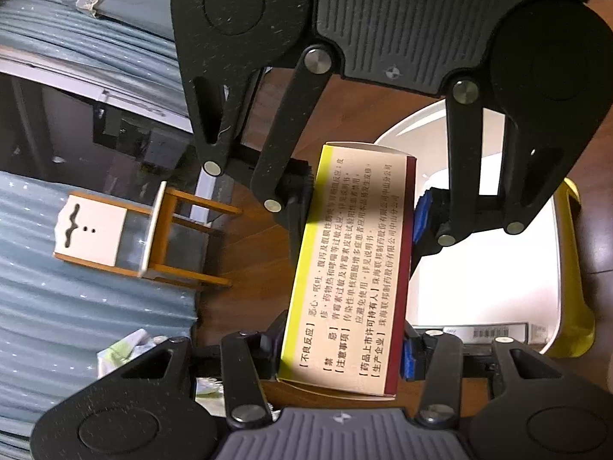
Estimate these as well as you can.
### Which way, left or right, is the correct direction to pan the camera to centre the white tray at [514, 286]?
Right.

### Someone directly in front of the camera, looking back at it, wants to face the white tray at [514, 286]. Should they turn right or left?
Left.

